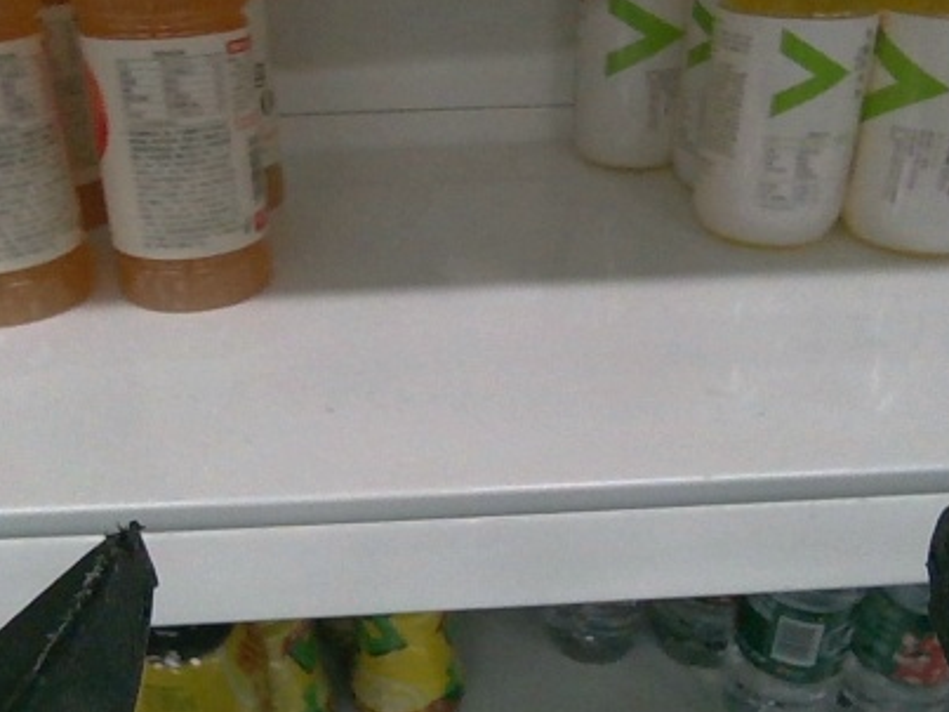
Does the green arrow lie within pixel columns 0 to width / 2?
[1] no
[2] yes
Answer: 1
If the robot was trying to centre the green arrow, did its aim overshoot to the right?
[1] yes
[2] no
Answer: 2
